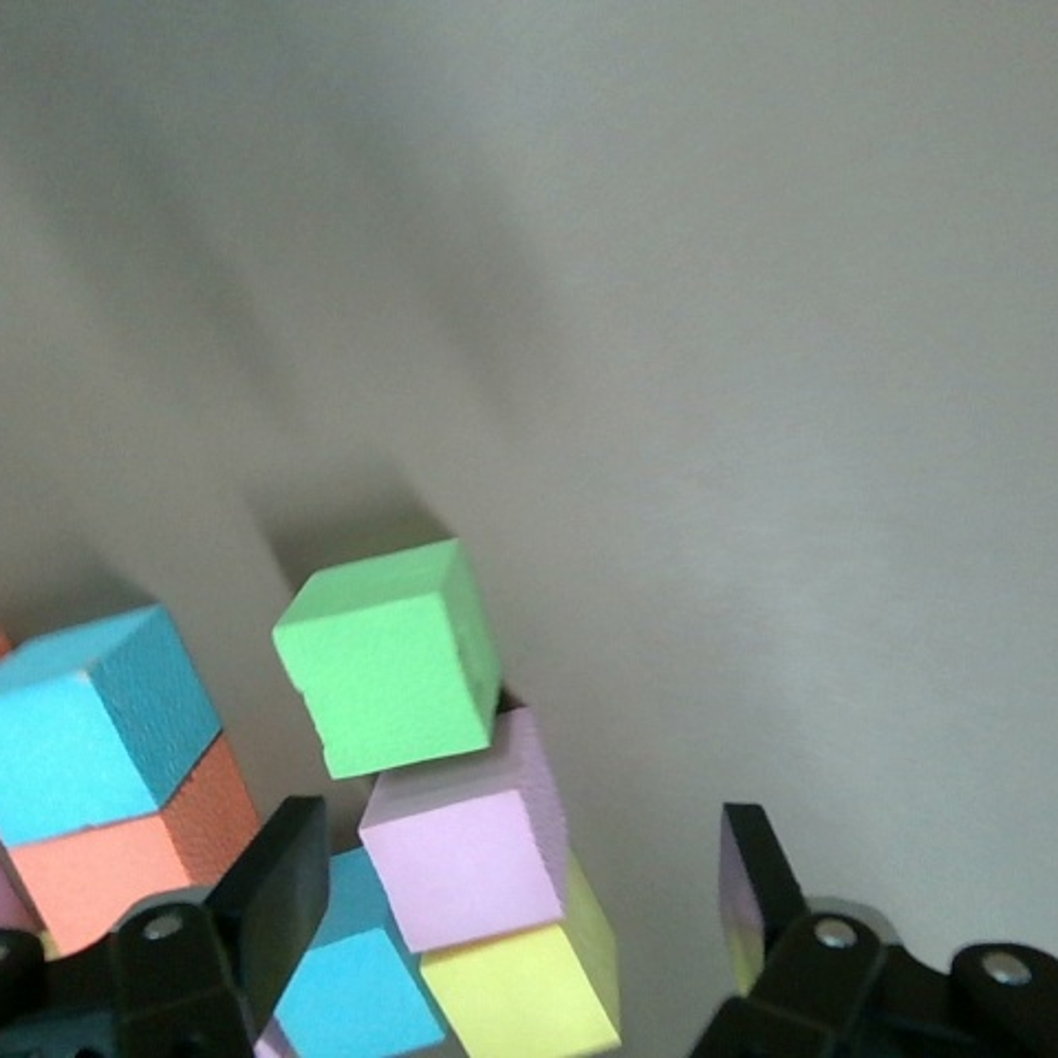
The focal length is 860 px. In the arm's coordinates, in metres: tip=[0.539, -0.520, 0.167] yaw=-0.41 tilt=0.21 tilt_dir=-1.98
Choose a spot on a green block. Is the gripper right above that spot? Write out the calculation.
Green block: at (393, 657)
Going straight down, the gripper lands at: (549, 564)
Offset right in the picture ≈ -0.049 m
Offset up in the picture ≈ -0.009 m
Picture right, in the arm's axes = (cos(yaw), sin(yaw)) = (cos(-0.41), sin(-0.41)) = (0.917, -0.399)
Picture up, in the arm's axes = (-sin(yaw), cos(yaw)) = (0.399, 0.917)
Move = offset right · picture right + offset up · picture up = -0.049 · (0.917, -0.399) + (-0.009) · (0.399, 0.917) = (-0.049, 0.011) m
New position = tip + move = (0.539, -0.520) + (-0.049, 0.011) = (0.490, -0.509) m
Distance to move = √((-0.049)² + 0.011²) = 0.050 m
Lined up (within 0.02 m)? 0.050 ≥ 0.02, so no
